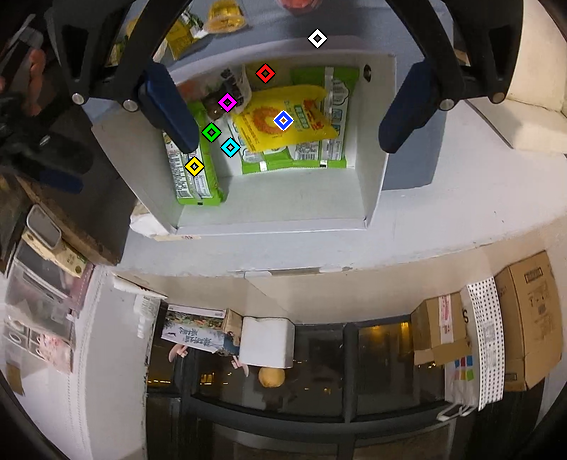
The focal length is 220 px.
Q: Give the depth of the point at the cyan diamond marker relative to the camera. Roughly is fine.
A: approximately 31 cm
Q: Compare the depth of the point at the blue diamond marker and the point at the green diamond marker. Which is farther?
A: the point at the green diamond marker
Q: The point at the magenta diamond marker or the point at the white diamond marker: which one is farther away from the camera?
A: the point at the magenta diamond marker
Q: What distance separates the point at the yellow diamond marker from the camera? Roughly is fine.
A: approximately 28 cm
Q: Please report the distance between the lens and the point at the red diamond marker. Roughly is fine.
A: approximately 21 cm
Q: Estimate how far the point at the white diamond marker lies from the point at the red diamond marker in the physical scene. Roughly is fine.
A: approximately 7 cm
